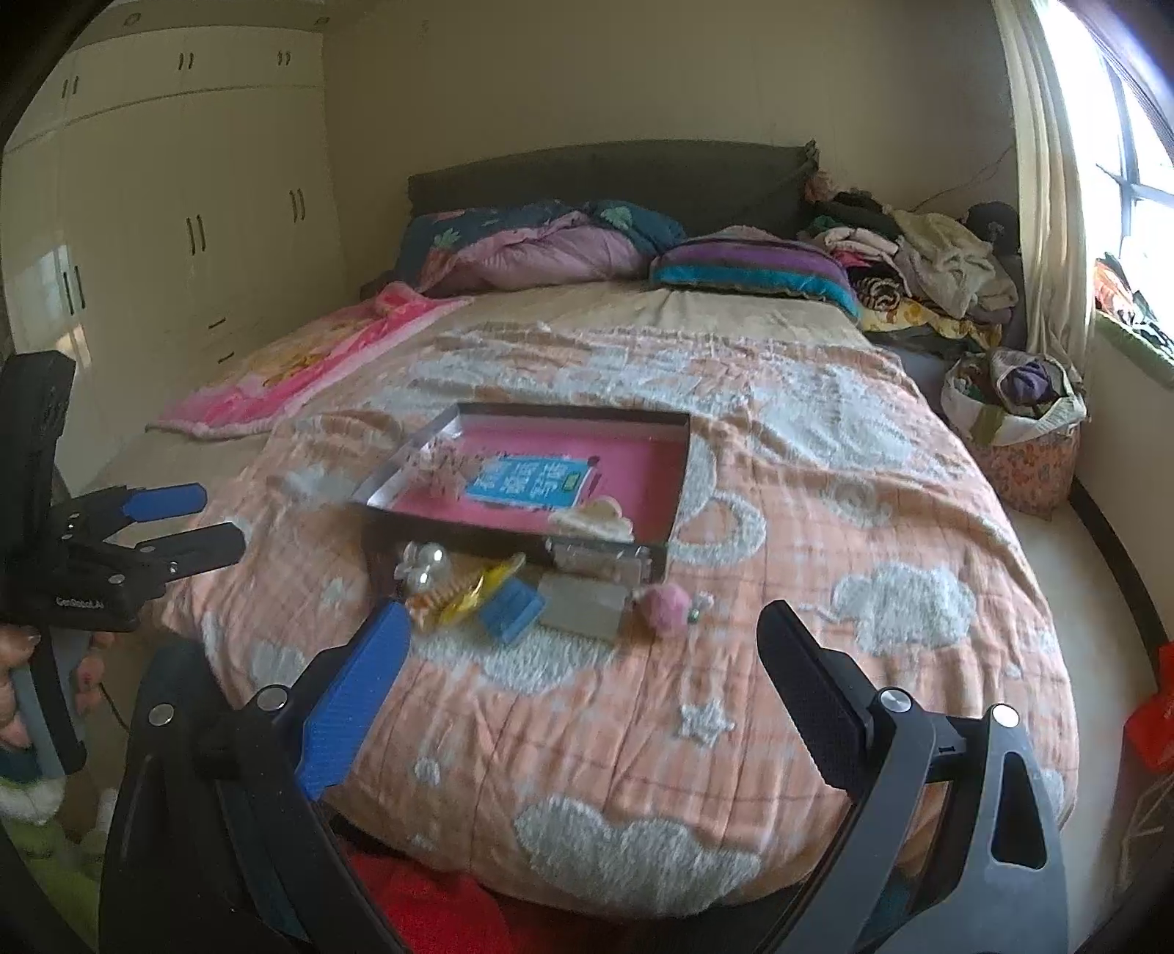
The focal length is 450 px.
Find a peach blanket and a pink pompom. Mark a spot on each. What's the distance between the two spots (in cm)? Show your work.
Peach blanket: pixel (646, 776), depth ≈ 22.3 cm
Pink pompom: pixel (666, 604), depth ≈ 29.1 cm
Gap across the image ≈ 9.4 cm
Depth gap = 29.1 - 22.3 = 6.8 cm
Total distance = √(gap across the image² + depth gap²) = √(9.4² + 6.8²) = 11.6 cm
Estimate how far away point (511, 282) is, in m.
1.41
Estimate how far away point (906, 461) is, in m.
0.43
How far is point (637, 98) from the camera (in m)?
1.65
